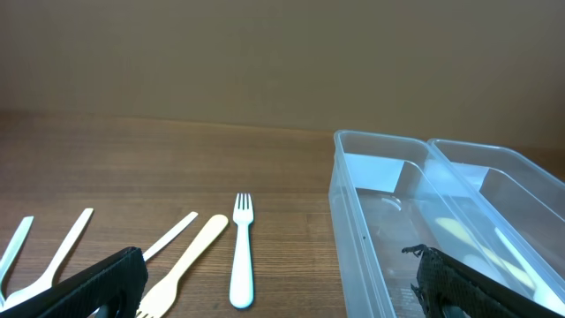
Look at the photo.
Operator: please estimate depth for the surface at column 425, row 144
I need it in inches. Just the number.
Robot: 15.3
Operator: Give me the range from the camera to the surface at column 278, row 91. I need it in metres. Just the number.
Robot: 0.582
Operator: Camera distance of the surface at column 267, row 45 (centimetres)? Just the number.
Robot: 53.5
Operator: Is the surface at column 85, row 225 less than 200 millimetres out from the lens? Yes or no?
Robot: no
